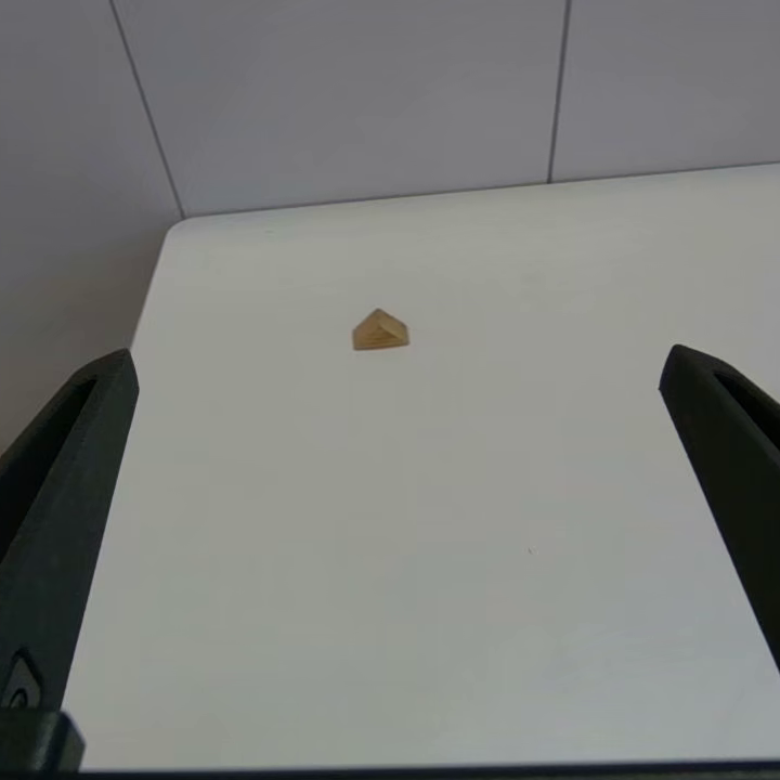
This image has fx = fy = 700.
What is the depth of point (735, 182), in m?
0.704
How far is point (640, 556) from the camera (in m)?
0.447
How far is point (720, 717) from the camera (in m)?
0.379
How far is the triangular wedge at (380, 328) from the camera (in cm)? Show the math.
Actual size ≈ 4.7 cm
Opposite edges: (352, 331), (406, 327)
Apparent size = √((406 − 352)² + (331 − 327)²) = 54 px
Distance = focal length × actual size ÷ apparent size = 700 × 4.7 ÷ 54 = 60.9 cm
